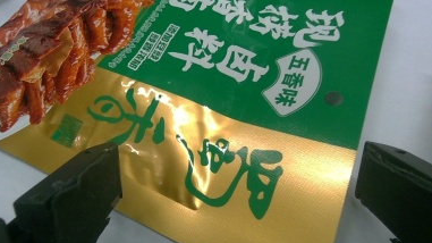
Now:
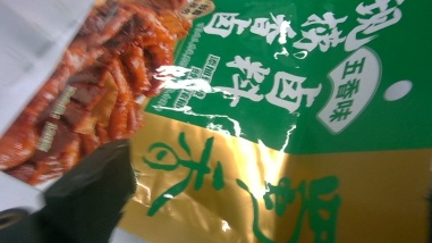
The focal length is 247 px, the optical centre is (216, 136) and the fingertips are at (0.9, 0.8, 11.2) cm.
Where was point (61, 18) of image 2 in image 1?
out of view
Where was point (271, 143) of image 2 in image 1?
[216, 107]
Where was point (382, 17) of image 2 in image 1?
[325, 30]
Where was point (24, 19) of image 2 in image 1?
out of view
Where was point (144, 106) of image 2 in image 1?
[98, 61]
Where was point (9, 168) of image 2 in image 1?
out of view
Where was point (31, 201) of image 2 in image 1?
out of view
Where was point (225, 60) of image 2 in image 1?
[183, 30]
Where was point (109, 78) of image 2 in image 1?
[66, 33]
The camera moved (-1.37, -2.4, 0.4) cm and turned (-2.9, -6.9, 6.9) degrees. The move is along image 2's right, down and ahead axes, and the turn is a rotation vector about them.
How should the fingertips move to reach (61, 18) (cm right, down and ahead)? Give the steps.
Same point in image 1: out of view, so can't triangulate
Estimated depth ~ 19.3 cm
Right of the camera = (x - centre x) * depth / focal length = (61 - 216) * 19.3 / 247 = -12.1 cm
Down from the camera = (y - centre y) * depth / focal length = (18 - 136) * 19.3 / 247 = -9.2 cm
From the fingertips = (right, down, depth) - fingertips = (-12.1, -9.2, 19.3) - (0.9, 0.8, 11.2) = (-13.0, -10.0, 8.1) cm
Would the fingertips close on that exact spot? no
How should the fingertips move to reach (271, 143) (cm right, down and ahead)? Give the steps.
Same point in image 1: (216, 107)
Lens distortion: small
With the camera's turn undone = (216, 107) rotated by (2.9, 6.9, -6.9) degrees = (242, 92)
Parallax in y = 92 - 143 = -51 px
Pixels from centre = 92 - 136 = -44 px
Depth = (focal length * move down - pixels from centre * move ahead) / parallax = (247 * (-2.4) - (-44) * 0.4) / (-51) = (-592.8 - (-17.6)) / (-51) = -575.2 / (-51) = 11.3 cm
Right of the camera = (x - centre x) * depth / focal length = (271 - 216) * 11.3 / 247 = 2.5 cm
Down from the camera = (y - centre y) * depth / focal length = (143 - 136) * 11.3 / 247 = 0.3 cm
From the fingertips = (right, down, depth) - fingertips = (2.5, 0.3, 11.3) - (0.9, 0.8, 11.2) = (1.6, -0.5, 0.1) cm
Would the fingertips close on that exact spot? yes
